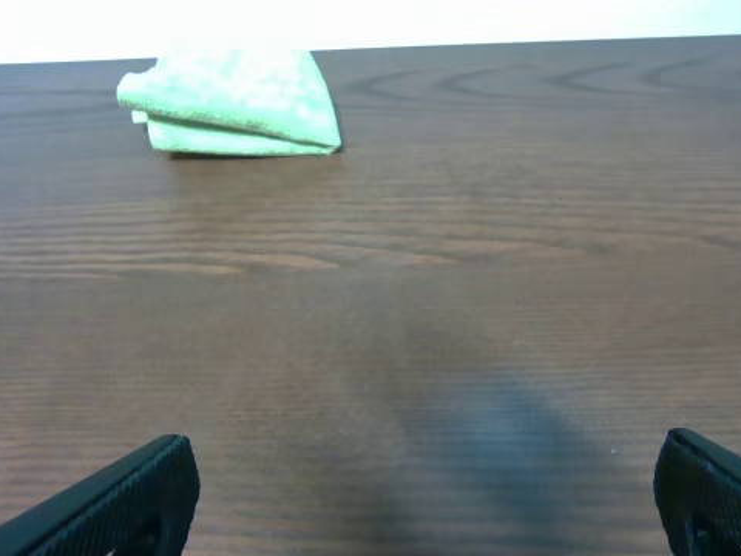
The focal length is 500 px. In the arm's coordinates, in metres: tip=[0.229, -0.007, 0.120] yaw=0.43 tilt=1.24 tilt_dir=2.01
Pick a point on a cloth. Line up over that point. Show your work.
Cloth: pixel (233, 102)
Spot straight below the gripper: below the image
Offset right in the image ≈ -0.140 m
Offset up in the image ≈ 0.312 m
Image right, in the arm's axes = (cos(yaw), sin(yaw)) = (cos(0.43), sin(0.43)) = (0.909, 0.417)
Image up, in the arm's axes = (-sin(yaw), cos(yaw)) = (-0.417, 0.909)
Move = offset right × image right + offset up × image up = -0.140 × (0.909, 0.417) + 0.312 × (-0.417, 0.909) = (-0.257, 0.225) m
New position = tip + move = (0.229, -0.007) + (-0.257, 0.225) = (-0.028, 0.218) m
Distance to move = √((-0.257)² + 0.225²) = 0.342 m
Lined up to begin with (within 0.02 m)? 0.342 ≥ 0.02, so no
